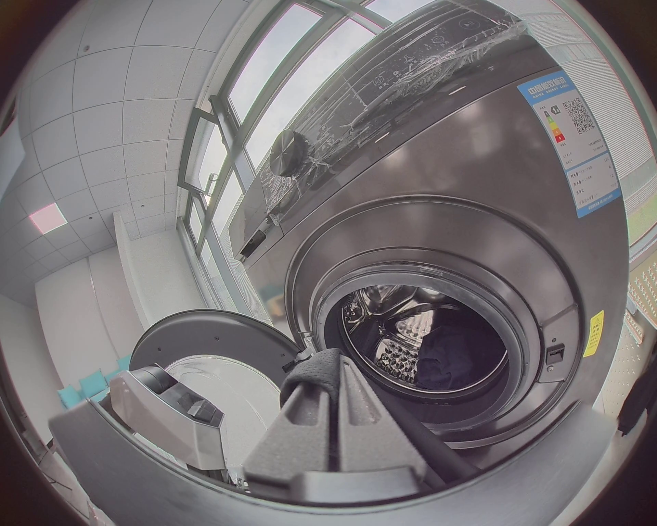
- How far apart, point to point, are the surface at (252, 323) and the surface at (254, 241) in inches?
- 6.1 inches
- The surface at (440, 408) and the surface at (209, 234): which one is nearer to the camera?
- The surface at (440, 408)
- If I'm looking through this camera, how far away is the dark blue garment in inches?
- 12.3 inches
